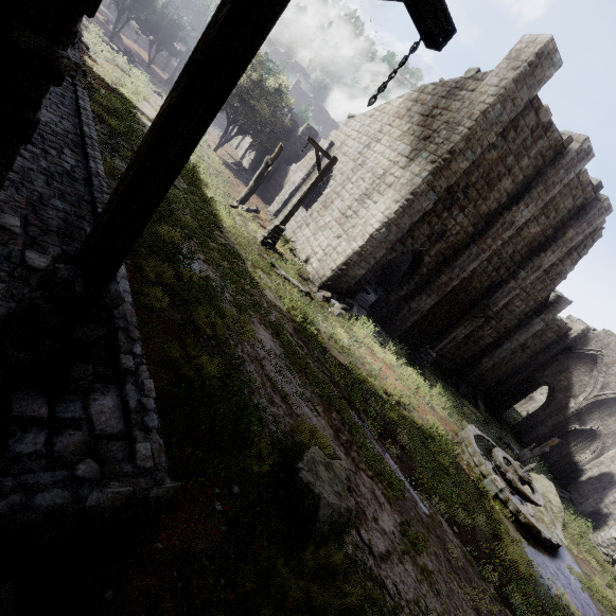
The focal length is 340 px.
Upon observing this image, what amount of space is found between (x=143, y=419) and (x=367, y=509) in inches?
181

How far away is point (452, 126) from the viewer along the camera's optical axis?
1365 centimetres

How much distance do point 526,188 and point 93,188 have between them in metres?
17.3

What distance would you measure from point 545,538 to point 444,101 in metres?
16.7

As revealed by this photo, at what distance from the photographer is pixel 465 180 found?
582 inches

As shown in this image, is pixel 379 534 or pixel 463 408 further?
pixel 463 408

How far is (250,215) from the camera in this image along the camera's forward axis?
682 inches

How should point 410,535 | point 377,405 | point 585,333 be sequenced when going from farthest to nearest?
point 585,333, point 377,405, point 410,535

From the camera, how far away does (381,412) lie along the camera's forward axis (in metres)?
10.0

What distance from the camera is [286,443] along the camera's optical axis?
20.1 feet

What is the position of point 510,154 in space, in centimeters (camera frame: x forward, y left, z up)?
(1459, -860, 655)

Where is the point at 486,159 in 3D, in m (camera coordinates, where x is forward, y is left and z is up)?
(14.43, -7.49, 6.26)

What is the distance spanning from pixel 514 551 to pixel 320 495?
278 inches

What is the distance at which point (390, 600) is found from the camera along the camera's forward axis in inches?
199

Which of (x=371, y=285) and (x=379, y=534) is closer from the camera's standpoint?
(x=379, y=534)

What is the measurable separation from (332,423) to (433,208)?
451 inches

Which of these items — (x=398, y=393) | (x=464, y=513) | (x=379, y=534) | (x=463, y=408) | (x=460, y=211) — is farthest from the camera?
(x=463, y=408)

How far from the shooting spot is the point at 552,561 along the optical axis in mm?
10369

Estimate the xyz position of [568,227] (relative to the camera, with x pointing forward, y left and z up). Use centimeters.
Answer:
(1792, -1350, 419)

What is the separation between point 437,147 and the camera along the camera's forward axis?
1382 cm

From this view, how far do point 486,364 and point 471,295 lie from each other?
701cm

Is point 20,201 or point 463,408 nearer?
point 20,201

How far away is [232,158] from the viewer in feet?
102
